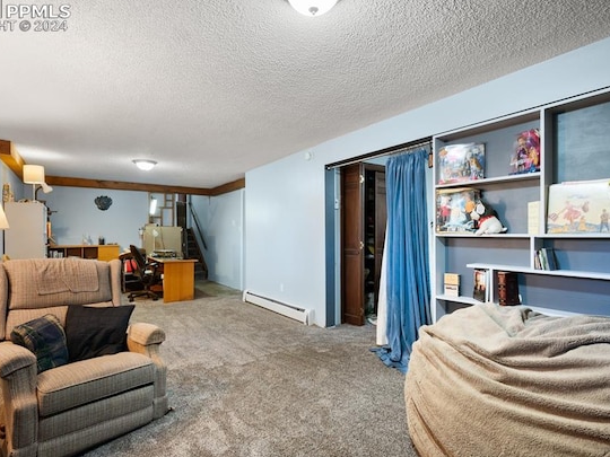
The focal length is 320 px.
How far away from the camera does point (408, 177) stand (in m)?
3.40

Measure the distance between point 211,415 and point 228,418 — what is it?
0.40 ft

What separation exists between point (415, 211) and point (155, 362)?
2668mm

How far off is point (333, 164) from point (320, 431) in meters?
3.07

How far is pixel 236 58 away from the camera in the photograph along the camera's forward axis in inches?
86.7

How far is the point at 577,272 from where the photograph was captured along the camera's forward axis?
221 cm

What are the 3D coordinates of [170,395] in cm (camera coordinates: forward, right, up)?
(242, -104, -128)

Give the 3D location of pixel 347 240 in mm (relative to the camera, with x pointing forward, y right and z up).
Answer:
(4598, 588, -176)

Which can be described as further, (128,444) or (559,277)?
(559,277)

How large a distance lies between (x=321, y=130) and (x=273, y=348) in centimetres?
254

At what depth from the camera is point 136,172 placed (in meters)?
6.30

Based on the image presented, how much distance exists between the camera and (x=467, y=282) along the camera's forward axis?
290 centimetres

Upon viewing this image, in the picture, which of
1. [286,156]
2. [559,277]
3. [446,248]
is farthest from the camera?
[286,156]

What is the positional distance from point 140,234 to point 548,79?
8327 mm

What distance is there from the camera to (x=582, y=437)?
119cm

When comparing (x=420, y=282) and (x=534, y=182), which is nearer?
(x=534, y=182)

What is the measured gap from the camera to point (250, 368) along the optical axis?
2.95m

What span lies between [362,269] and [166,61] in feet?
10.8

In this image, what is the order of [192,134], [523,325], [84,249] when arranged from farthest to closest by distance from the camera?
[84,249], [192,134], [523,325]

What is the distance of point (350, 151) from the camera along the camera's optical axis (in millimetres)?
3960

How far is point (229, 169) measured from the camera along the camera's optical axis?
6.07 meters

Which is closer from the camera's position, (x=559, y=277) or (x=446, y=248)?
(x=559, y=277)

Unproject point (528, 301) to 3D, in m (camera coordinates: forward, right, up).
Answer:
(2.52, 1.68, -0.55)
